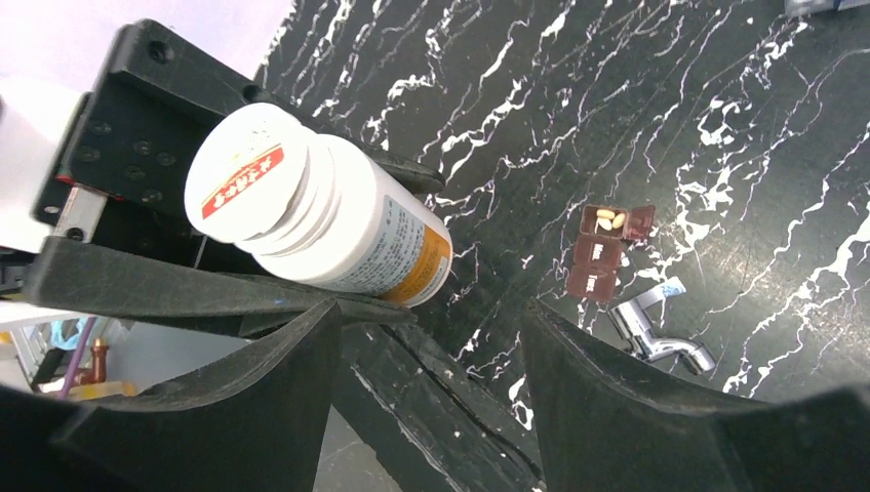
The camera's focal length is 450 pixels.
Input: Poking the lid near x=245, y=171 so it moves toward the image's vertical centre line: right or left side?
Output: left
Input: Scanning the photo from its right edge to its left, does the centre come before or after the white pill bottle near x=291, y=197?
Output: before
Input: Which way should the camera pan to bring the lid to the middle of the frame: right or left?
Output: left
